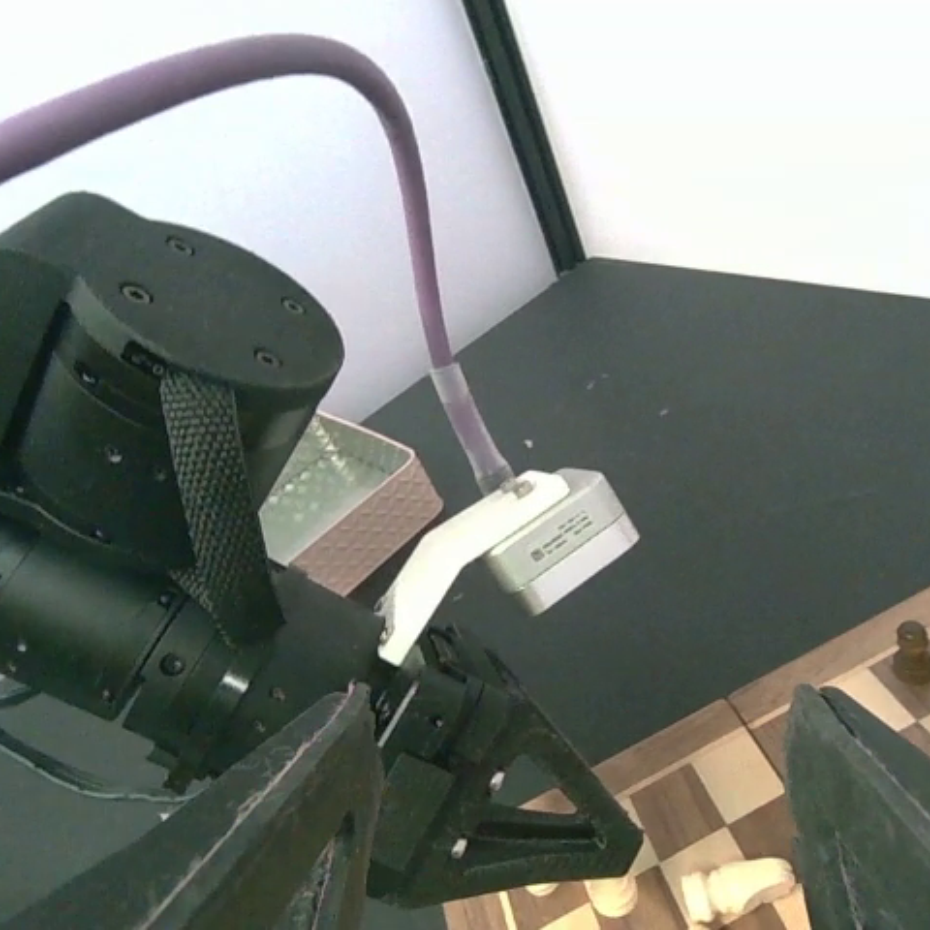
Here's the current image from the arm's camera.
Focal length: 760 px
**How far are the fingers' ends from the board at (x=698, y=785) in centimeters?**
23.8cm

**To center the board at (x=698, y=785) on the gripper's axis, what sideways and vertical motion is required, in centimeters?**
right: 5.1cm / down: 17.9cm

